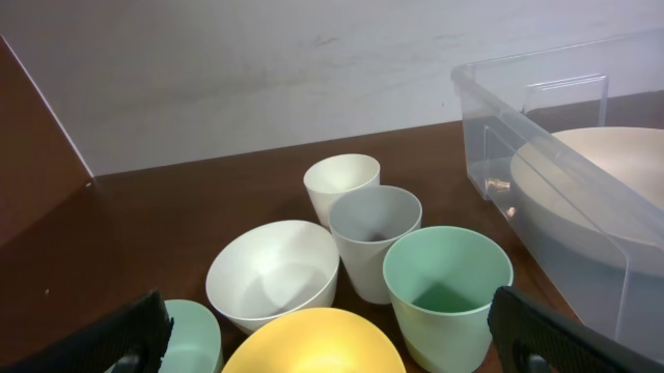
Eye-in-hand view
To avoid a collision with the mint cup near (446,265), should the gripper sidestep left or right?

left

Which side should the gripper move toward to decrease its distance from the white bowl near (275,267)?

left

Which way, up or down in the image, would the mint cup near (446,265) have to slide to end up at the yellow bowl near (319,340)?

down

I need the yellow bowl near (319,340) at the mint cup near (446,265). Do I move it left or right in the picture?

right

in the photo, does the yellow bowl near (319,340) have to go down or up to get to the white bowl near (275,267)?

up

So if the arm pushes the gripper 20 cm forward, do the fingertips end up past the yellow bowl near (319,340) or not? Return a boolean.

true

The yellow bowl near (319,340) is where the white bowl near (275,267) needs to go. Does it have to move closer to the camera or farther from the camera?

closer

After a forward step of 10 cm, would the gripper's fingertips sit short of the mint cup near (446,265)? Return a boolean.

true

